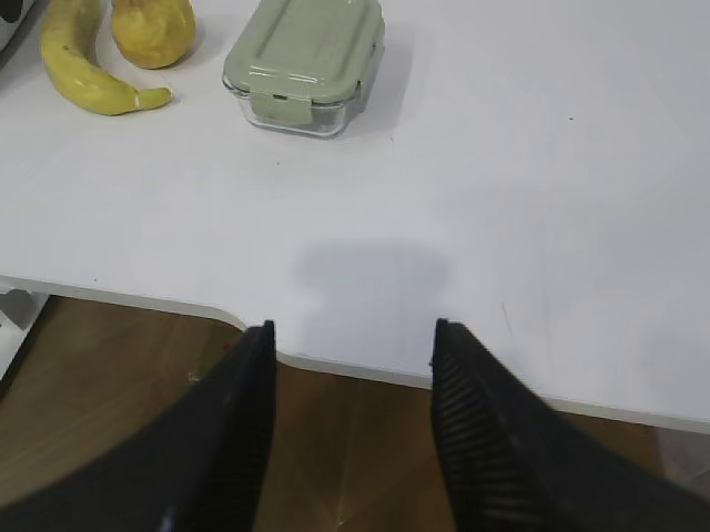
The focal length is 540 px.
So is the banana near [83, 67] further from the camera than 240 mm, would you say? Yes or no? Yes
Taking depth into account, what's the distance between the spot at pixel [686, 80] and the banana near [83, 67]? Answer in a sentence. A straight line from the spot at pixel [686, 80] to the banana near [83, 67] would be 504 mm long.
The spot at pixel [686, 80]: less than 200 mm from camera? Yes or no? No
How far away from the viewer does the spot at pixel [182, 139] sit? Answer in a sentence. The range from the camera to the spot at pixel [182, 139] is 429 mm.
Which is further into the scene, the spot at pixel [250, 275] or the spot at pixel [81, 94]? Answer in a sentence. Of the two, the spot at pixel [250, 275] and the spot at pixel [81, 94], the farther is the spot at pixel [81, 94].
